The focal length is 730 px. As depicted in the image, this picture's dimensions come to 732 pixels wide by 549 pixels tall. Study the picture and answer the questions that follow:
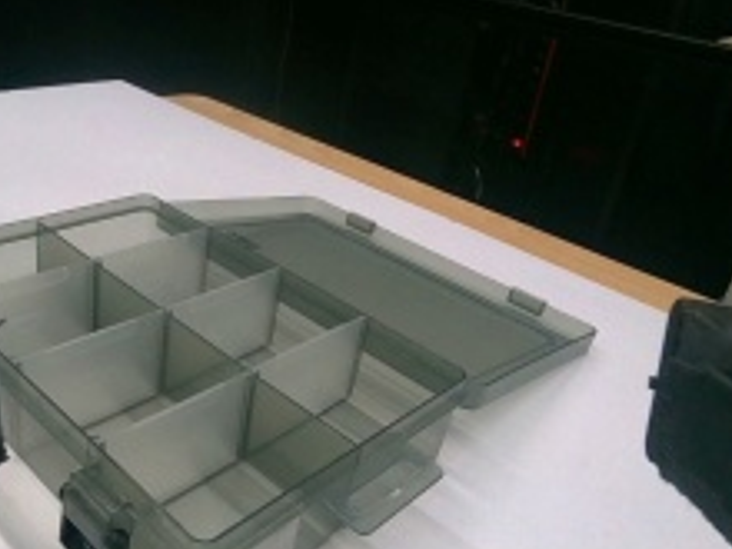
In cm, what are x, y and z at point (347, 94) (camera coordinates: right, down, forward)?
(-4.8, -42.8, 173.6)

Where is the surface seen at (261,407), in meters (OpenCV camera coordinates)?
(-0.036, 0.046, 0.246)

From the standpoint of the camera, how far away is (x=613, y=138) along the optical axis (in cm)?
186.1

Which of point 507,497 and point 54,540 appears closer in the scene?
point 54,540

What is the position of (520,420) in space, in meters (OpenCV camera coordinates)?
(0.067, 0.065, 0.331)

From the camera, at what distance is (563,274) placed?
19.38 inches

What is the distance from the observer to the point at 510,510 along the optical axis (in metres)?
0.279

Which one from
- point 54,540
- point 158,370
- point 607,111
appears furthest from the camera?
point 607,111

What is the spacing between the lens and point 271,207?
0.451 meters

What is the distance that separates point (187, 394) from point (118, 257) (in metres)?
0.071

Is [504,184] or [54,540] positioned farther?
[504,184]

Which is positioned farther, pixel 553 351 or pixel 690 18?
pixel 690 18

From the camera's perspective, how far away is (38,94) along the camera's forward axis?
0.630 meters

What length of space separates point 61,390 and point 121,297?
5.6cm

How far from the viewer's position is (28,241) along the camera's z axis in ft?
1.032

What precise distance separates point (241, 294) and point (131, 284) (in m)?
0.054

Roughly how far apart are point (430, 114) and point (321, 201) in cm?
126.7

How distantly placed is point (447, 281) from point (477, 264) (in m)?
0.057

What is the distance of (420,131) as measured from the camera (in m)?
1.713

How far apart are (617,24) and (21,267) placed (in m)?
1.128

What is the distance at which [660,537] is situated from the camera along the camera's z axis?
0.935ft

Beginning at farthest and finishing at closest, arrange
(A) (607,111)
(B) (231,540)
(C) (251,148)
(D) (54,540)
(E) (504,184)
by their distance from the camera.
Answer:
(E) (504,184)
(A) (607,111)
(C) (251,148)
(D) (54,540)
(B) (231,540)

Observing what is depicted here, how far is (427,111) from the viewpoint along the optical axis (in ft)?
5.549
